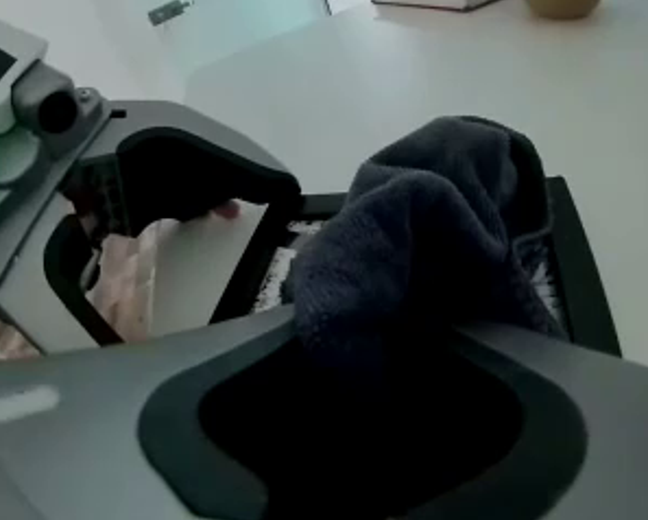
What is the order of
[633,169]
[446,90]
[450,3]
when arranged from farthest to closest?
1. [450,3]
2. [446,90]
3. [633,169]

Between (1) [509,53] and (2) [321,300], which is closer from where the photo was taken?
(2) [321,300]

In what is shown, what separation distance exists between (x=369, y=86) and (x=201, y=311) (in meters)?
0.24

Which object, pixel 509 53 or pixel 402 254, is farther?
pixel 509 53

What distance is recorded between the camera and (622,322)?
3.88 inches

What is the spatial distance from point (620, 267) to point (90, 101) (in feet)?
0.82

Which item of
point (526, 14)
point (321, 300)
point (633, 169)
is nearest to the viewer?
point (321, 300)

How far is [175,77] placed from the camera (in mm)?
1517

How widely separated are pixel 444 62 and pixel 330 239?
10.75 inches

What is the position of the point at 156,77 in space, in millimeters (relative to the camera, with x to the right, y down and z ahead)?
(-922, -883, 1483)

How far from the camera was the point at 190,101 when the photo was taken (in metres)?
0.44

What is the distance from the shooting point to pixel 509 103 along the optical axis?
7.68 inches

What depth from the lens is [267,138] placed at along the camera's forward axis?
0.914ft

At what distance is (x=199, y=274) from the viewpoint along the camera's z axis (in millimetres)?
198

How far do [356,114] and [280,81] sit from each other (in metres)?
0.17

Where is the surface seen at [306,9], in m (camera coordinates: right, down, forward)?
(-0.141, -1.356, 1.482)

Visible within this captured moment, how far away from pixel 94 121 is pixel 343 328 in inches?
5.90

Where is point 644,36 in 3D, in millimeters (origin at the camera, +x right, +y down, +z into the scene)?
(324, -197, 184)

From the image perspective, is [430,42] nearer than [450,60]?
No

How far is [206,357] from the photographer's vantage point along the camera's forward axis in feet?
0.26

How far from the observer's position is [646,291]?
9.9 cm

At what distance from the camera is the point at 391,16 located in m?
0.42

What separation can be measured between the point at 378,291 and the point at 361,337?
0.044 feet
